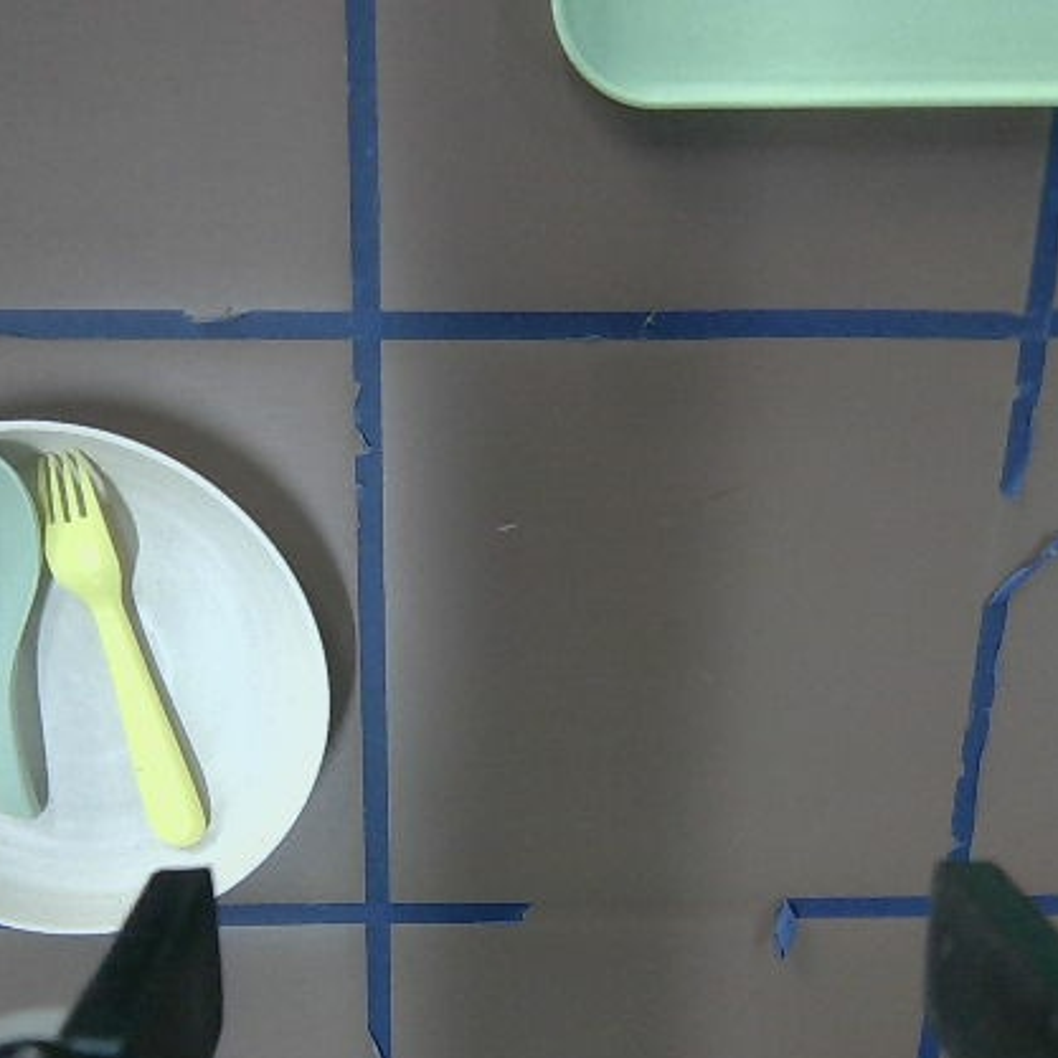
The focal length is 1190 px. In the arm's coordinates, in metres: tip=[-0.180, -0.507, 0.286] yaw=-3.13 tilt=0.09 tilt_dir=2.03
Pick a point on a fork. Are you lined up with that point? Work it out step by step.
Fork: at (77, 544)
Spot straight below the gripper: (503, 489)
Error right in the image ≈ -0.150 m
Error up in the image ≈ -0.011 m
Image right, in the arm's axes = (cos(yaw), sin(yaw)) = (cos(-3.13), sin(-3.13)) = (-1.000, -0.012)
Image up, in the arm's axes = (-sin(yaw), cos(yaw)) = (0.012, -1.000)
Move = error right · image right + error up · image up = -0.150 · (-1.000, -0.012) + (-0.011) · (0.012, -1.000) = (0.150, 0.013) m
Goal = tip + move = (-0.180, -0.507) + (0.150, 0.013) = (-0.030, -0.494) m
Length of the move = √(0.150² + 0.013²) = 0.151 m
Lined up (within 0.02 m)? 0.151 ≥ 0.02, so no
